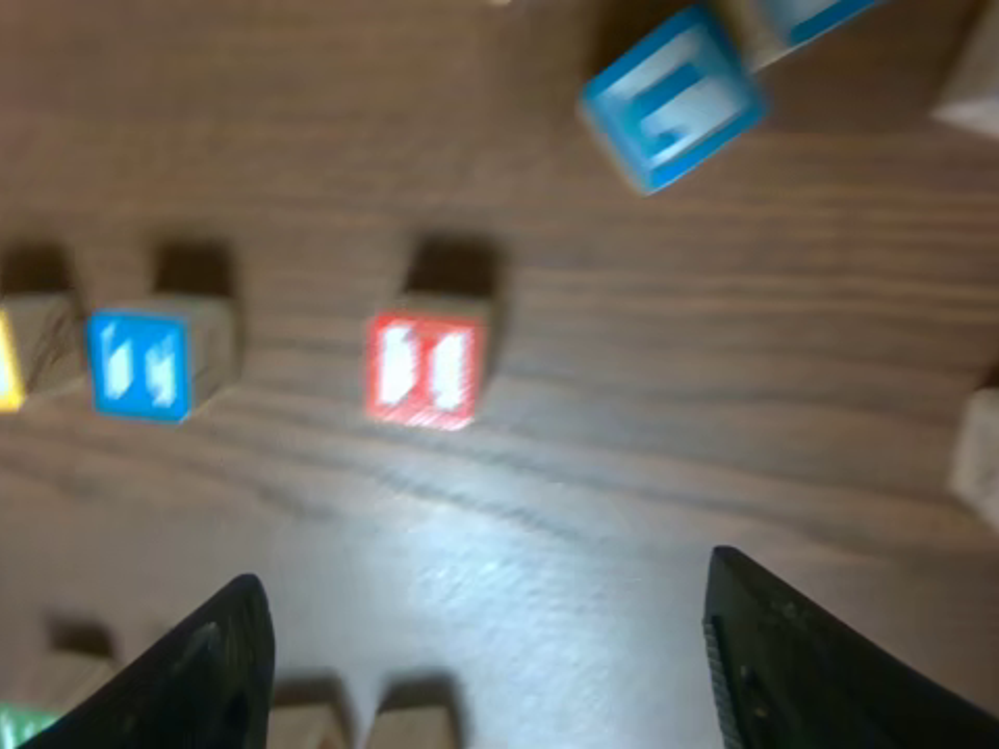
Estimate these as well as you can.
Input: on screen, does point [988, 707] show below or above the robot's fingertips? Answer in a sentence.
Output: Point [988, 707] appears below the robot's fingertips in the photo.
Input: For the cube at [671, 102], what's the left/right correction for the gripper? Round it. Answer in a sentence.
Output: My estimate is 2 in right.
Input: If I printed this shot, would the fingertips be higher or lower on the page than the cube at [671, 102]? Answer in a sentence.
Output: The fingertips are lower in the shot.
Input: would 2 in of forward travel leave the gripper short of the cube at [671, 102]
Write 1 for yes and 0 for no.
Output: 1
